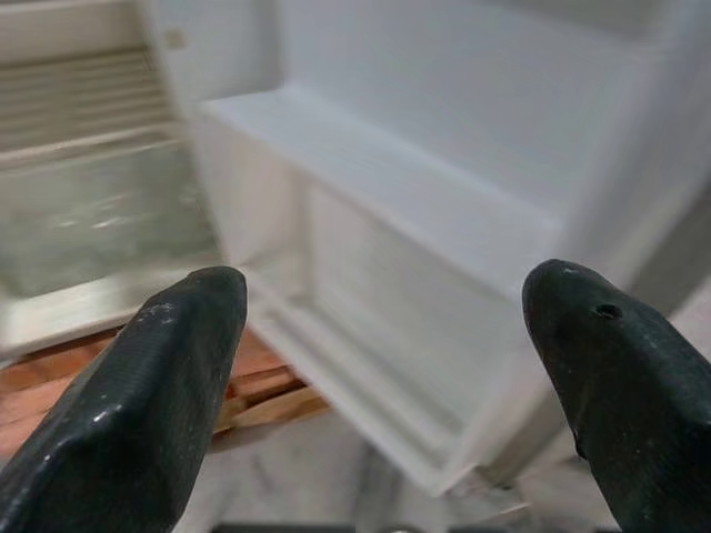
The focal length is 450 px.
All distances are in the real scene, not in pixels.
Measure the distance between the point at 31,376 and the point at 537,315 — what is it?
2.717ft

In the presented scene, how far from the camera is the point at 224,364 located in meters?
0.090

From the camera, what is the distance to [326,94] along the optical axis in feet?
1.196

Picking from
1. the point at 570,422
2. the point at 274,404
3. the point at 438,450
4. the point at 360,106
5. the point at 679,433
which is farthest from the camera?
the point at 274,404

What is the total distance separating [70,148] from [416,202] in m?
0.477

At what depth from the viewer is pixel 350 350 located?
1.796 feet

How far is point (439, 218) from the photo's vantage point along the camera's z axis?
286 mm

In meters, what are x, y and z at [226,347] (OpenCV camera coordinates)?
(-0.026, 0.016, 0.090)

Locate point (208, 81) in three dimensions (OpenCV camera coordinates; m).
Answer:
(-0.124, -0.153, 0.374)

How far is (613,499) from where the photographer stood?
7.0 centimetres

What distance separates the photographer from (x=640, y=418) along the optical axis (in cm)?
6.5

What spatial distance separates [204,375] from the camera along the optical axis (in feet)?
0.251

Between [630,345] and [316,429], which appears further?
[316,429]

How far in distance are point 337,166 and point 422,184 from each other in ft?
0.221

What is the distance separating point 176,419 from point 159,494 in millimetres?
10

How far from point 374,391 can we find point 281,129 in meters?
0.305

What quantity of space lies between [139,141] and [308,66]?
0.319 meters

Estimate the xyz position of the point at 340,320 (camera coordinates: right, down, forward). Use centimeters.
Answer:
(-2.2, 6.9, 56.8)

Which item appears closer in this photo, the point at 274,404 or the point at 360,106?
the point at 360,106

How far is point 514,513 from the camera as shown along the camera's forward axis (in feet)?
2.393

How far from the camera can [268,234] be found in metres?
0.523

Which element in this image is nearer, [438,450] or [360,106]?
[360,106]

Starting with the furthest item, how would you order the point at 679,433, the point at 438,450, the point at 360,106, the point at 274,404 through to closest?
the point at 274,404
the point at 438,450
the point at 360,106
the point at 679,433
